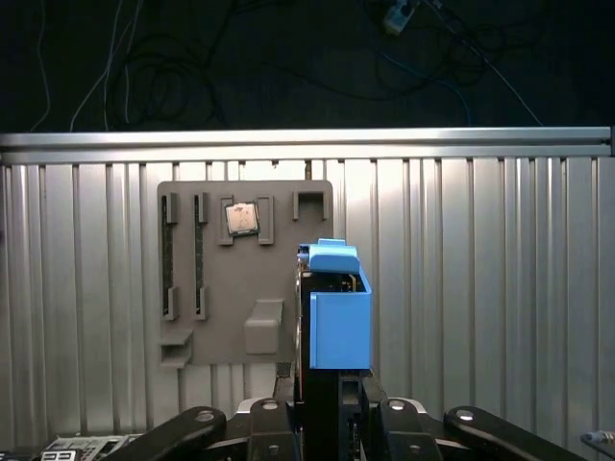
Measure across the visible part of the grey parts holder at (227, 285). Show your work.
True span ≈ 21.6 cm
Endpoints: (245, 181), (247, 362)
Apparent span = √((247 - 245)² + (362 - 181)²) = 181 px
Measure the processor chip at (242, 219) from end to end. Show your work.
True span ≈ 3.7 cm
Endpoints: (241, 202), (244, 234)
Apparent span = √((244 - 241)² + (234 - 202)²) = 32 px
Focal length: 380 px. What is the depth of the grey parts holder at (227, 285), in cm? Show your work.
Distance = focal length · true span / apparent span = 380 · 21.6 / 181 = 45.3 cm
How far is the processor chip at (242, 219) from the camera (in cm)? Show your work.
Distance = focal length · true span / apparent span = 380 · 3.7 / 32 = 43.9 cm
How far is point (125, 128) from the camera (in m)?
1.279
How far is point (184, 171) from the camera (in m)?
0.456
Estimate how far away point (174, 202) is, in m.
0.439
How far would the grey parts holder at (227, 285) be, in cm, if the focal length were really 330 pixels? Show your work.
Distance = focal length · true span / apparent span = 330 · 21.6 / 181 = 39.4 cm
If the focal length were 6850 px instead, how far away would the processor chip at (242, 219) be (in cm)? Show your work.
Distance = focal length · true span / apparent span = 6850 · 3.7 / 32 = 792.0 cm
